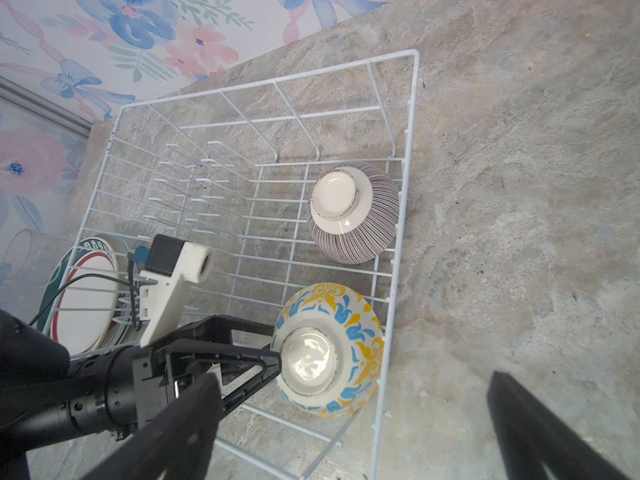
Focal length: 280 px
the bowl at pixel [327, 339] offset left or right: 0.020 m to the left
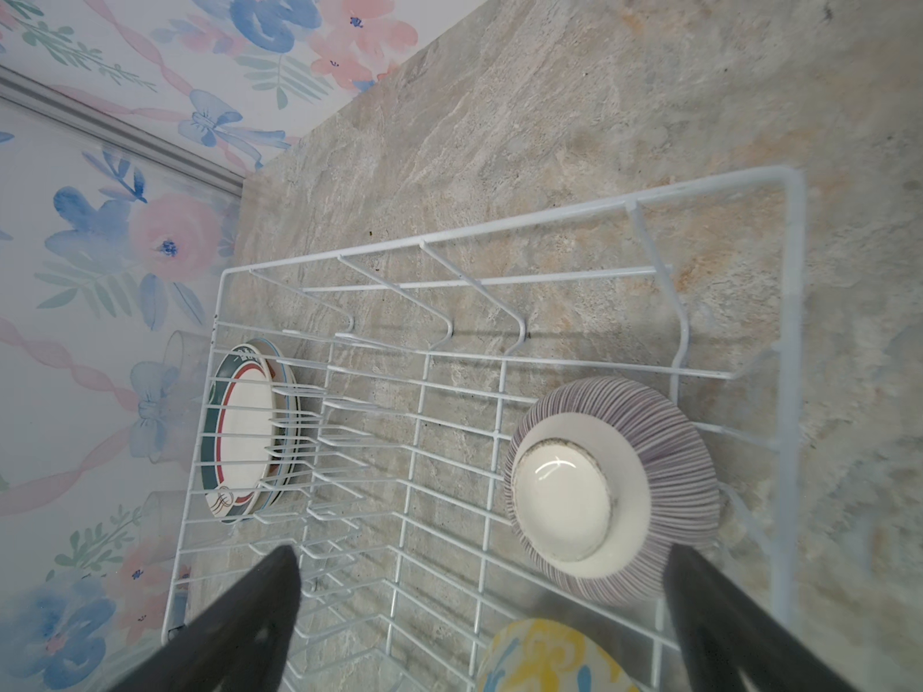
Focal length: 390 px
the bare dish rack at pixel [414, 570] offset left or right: 0.055 m to the left
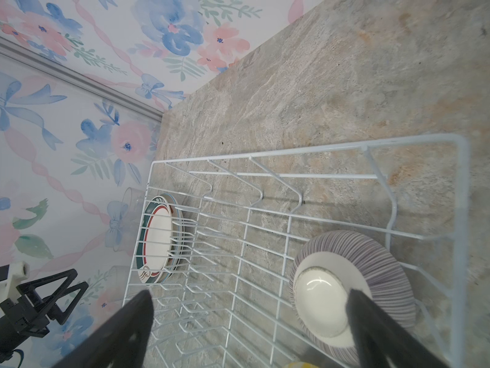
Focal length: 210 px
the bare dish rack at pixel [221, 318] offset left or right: 0.046 m to the left
